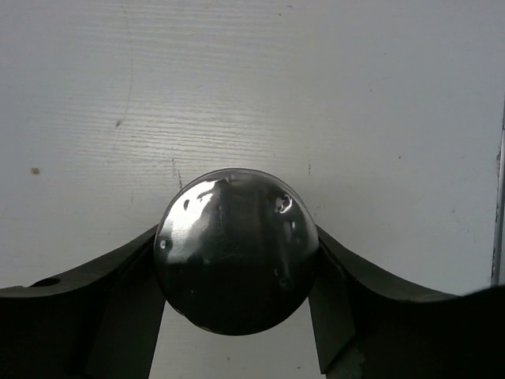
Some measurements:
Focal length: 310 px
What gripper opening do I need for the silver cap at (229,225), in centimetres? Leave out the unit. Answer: 5.7
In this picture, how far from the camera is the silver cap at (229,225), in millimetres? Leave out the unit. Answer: 105
